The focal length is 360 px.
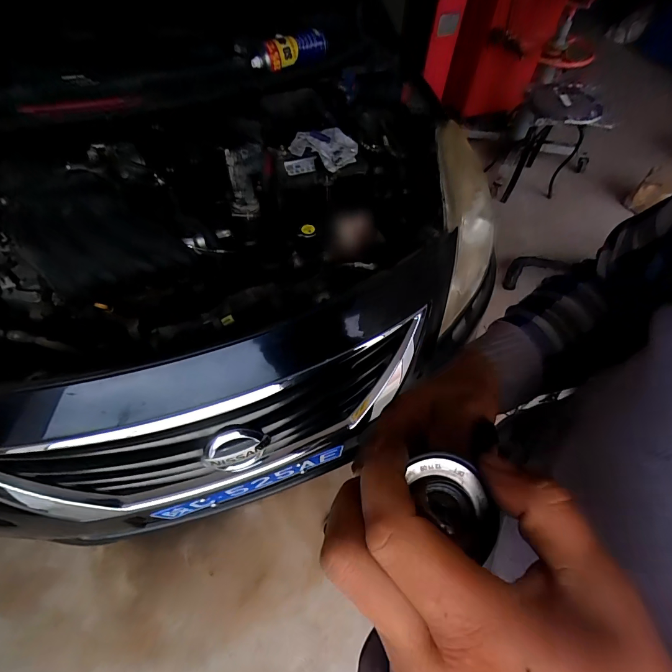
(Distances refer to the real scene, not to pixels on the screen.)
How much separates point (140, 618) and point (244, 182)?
125.6 centimetres

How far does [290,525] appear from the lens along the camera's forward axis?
3.869 feet

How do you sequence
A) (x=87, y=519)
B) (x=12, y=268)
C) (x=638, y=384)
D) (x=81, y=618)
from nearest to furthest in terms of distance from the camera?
(x=638, y=384), (x=87, y=519), (x=12, y=268), (x=81, y=618)

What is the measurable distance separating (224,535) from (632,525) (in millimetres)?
1214

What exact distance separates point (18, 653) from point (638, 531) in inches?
60.15

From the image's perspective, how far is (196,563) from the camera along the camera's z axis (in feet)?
3.796

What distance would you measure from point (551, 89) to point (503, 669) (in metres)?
2.454

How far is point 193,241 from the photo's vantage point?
84.3cm

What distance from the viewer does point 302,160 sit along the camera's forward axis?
904mm

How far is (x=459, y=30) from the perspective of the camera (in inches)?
80.05

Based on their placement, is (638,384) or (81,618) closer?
(638,384)

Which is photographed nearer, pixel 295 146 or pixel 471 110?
pixel 295 146

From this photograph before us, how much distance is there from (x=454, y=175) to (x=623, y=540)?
3.099ft

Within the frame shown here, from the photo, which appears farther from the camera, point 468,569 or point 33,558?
point 33,558

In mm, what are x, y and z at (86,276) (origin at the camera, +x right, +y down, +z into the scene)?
(-542, -129, 785)

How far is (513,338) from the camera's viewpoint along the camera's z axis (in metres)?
0.300

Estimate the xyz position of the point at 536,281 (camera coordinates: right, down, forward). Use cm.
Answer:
(95.2, -25.7, 171.1)

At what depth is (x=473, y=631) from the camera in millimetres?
107

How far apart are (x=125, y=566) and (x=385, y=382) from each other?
1.021m

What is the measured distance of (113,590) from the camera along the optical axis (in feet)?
3.539

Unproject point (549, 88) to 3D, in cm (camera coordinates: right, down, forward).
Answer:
(109.4, -126.9, 185.1)

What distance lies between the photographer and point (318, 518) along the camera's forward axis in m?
1.189

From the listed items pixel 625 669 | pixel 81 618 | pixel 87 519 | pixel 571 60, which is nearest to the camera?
pixel 625 669
